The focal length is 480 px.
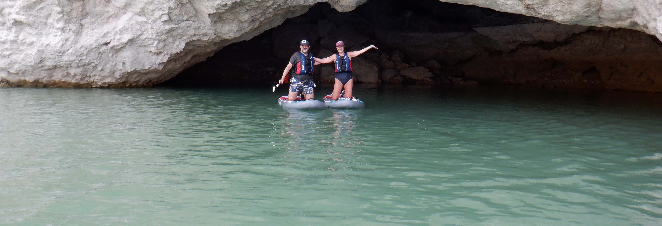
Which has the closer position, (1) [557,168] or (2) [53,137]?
(1) [557,168]

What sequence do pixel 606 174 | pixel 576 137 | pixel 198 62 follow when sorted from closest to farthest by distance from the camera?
pixel 606 174
pixel 576 137
pixel 198 62

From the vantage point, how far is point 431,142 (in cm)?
604

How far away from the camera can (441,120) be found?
7.99 meters

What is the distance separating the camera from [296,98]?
9992mm

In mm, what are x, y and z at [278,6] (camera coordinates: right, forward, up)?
(-1153, 10617, 2354)

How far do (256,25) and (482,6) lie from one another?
5.52m

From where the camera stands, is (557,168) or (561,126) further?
(561,126)

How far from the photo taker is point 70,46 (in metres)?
11.7

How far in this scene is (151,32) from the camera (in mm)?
11414

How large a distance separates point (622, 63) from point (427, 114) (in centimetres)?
830

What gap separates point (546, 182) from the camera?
4289mm

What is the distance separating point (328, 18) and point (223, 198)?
642 inches

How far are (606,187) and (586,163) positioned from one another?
860mm

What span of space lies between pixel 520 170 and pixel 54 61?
37.3 ft

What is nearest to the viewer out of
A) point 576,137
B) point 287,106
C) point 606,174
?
point 606,174

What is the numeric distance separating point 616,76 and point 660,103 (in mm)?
4064

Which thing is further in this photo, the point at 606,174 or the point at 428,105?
the point at 428,105

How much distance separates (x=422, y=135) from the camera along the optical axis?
651 centimetres

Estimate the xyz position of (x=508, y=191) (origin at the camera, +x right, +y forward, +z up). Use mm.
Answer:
(1492, 4023, -661)

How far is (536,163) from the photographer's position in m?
4.98

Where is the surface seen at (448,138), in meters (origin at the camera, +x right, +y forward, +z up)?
(1.55, 6.32, -0.34)

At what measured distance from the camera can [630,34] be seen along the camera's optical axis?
12352 mm
